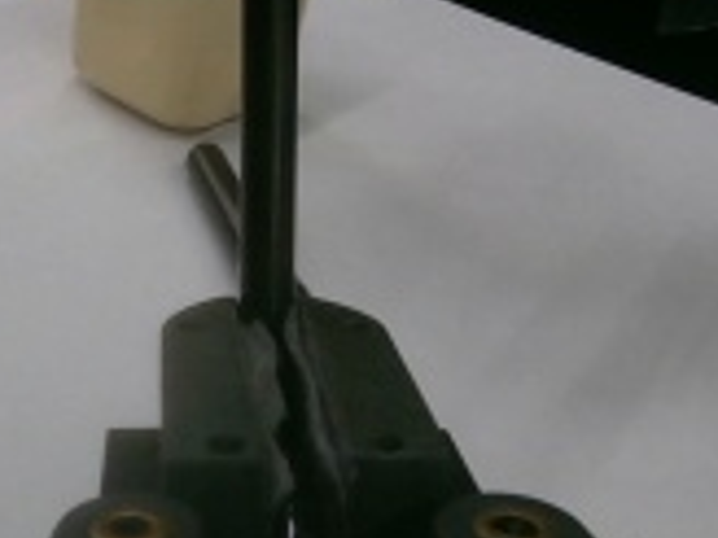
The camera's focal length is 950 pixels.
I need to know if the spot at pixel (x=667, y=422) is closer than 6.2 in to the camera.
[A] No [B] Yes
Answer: [A] No
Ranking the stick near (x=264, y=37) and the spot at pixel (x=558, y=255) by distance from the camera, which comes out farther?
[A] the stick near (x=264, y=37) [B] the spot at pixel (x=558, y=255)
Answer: [B] the spot at pixel (x=558, y=255)
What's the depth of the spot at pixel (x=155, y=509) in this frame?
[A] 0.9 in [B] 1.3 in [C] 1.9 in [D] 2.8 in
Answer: [D] 2.8 in
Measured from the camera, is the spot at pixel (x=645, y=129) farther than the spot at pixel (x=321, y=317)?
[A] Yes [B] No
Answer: [A] Yes
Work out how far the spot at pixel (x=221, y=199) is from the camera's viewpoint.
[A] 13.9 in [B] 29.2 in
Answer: [A] 13.9 in
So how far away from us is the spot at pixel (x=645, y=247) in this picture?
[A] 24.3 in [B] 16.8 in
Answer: [B] 16.8 in
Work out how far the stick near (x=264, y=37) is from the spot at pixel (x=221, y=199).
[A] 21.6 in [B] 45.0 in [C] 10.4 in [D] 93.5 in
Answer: [C] 10.4 in
